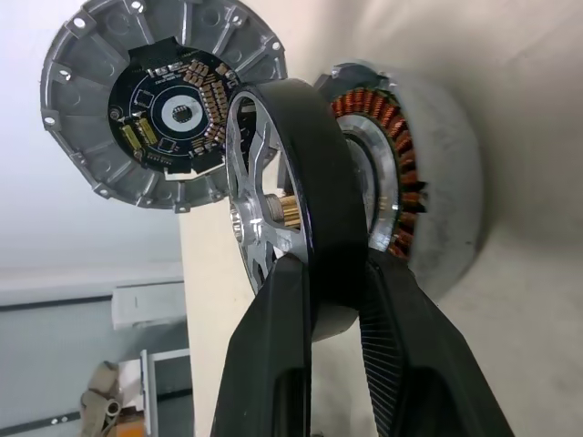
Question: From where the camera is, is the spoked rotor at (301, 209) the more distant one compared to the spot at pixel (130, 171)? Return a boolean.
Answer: False

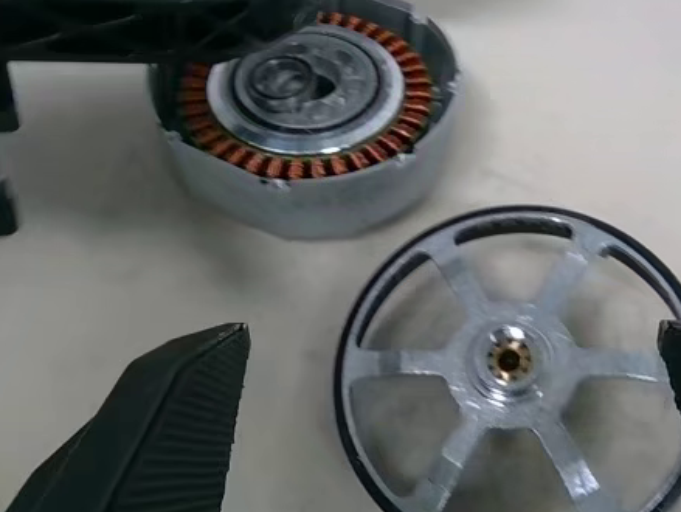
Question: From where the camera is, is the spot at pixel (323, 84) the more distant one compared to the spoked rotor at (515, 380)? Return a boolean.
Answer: True

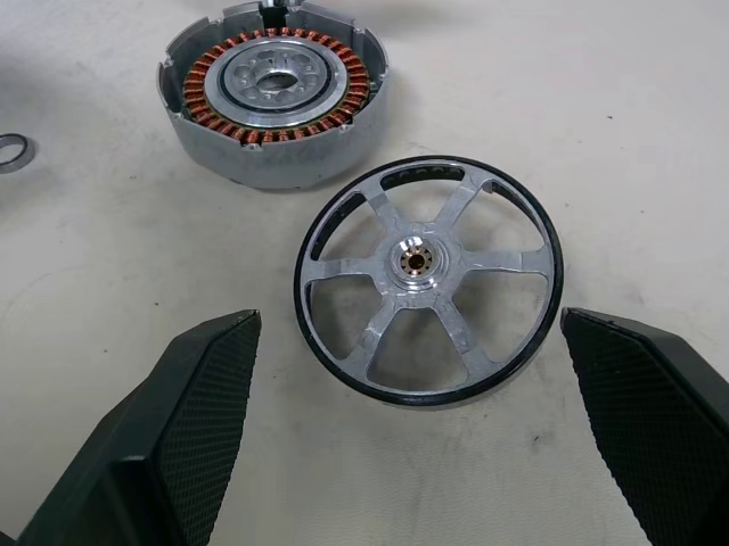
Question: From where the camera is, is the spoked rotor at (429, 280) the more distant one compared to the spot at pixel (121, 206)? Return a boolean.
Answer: False

